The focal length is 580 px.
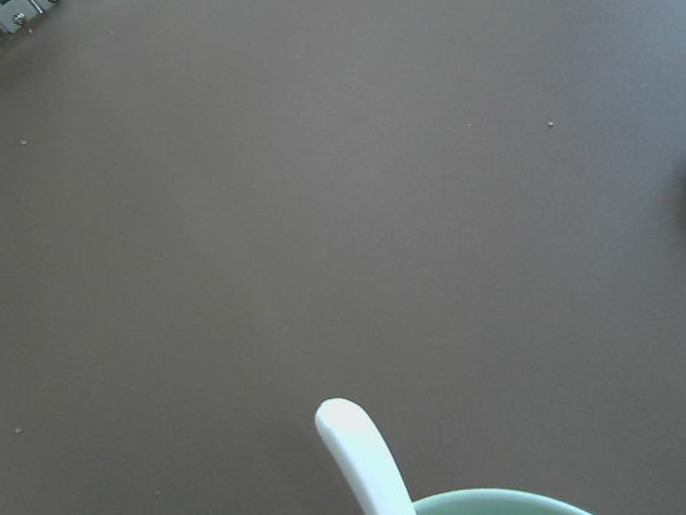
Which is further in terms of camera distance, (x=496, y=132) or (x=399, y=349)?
(x=496, y=132)

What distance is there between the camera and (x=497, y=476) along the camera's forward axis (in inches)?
9.47

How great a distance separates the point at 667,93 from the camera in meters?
0.303

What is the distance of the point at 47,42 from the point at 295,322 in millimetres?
356

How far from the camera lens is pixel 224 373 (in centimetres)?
29.4

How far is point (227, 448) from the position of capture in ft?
0.905

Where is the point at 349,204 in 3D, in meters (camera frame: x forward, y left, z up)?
(0.323, -0.003, 0.029)

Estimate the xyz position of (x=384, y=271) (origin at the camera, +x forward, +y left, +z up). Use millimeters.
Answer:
(298, -21, -7)

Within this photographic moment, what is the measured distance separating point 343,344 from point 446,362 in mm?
51

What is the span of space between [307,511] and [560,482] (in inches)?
4.17

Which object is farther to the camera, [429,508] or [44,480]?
[44,480]

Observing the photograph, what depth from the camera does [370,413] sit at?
0.874 ft

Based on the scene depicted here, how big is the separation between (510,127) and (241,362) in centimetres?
19.1

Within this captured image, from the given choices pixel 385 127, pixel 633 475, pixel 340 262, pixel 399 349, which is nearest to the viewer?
pixel 633 475

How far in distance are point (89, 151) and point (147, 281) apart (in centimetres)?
12.5

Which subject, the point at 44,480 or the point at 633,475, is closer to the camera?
the point at 633,475

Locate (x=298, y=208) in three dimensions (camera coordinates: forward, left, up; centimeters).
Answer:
(33.0, 2.5, 2.8)

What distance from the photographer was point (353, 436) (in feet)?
0.696

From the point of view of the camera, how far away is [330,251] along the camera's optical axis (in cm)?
31.2

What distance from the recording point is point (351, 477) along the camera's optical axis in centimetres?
19.8

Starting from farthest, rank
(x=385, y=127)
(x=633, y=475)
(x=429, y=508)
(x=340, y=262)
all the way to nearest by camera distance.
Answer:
(x=385, y=127), (x=340, y=262), (x=633, y=475), (x=429, y=508)

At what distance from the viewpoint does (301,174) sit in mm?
342

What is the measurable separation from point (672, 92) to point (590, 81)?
41 mm
